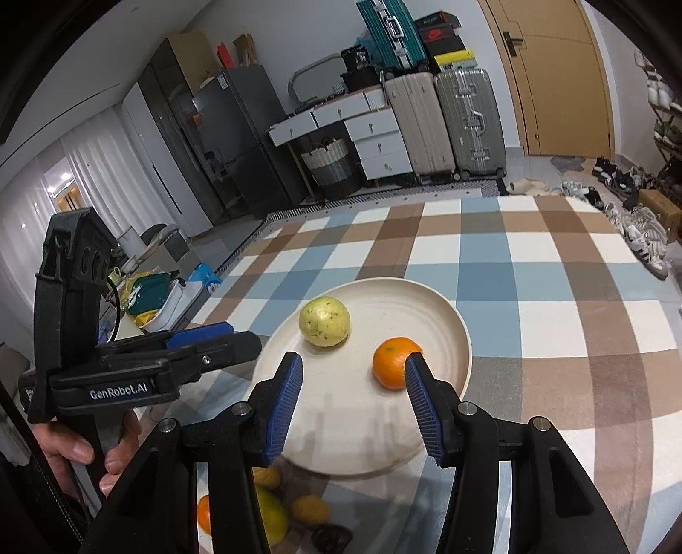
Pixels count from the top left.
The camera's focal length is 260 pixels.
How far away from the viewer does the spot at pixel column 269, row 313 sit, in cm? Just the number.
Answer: 35.1
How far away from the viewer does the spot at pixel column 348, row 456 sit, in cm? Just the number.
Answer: 17.0
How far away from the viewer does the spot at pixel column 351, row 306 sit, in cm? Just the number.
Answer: 28.8
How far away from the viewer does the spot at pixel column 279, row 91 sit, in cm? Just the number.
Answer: 178.3
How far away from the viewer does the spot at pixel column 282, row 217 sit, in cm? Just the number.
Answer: 213.8
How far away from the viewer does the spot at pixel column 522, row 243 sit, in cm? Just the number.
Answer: 28.0
